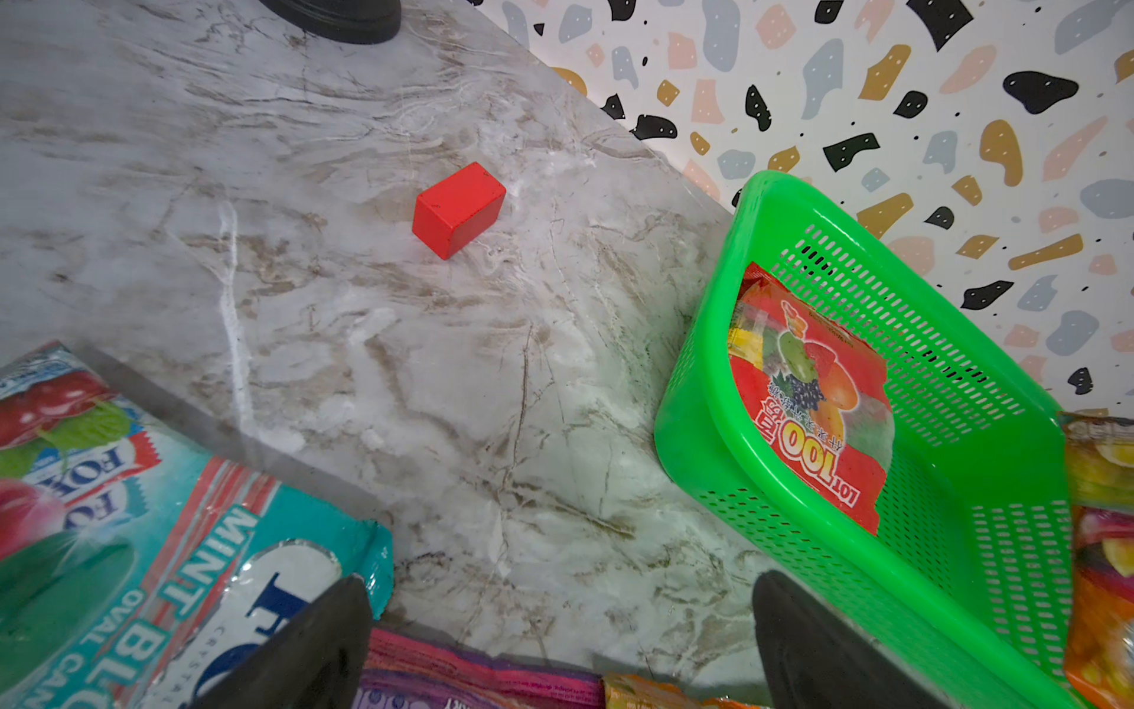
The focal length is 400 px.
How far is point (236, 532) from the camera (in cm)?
13.7
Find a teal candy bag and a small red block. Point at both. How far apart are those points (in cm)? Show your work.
Teal candy bag: pixel (163, 552), depth ≈ 12.8 cm
Small red block: pixel (458, 205), depth ≈ 24.1 cm
Offset across the image ≈ 16.2 cm
Depth offset = 24.1 - 12.8 = 11.3 cm
Straight-line distance = √(offset across the image² + depth offset²) = √(16.2² + 11.3²) = 19.8 cm
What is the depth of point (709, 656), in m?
0.216
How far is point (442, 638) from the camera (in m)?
0.171
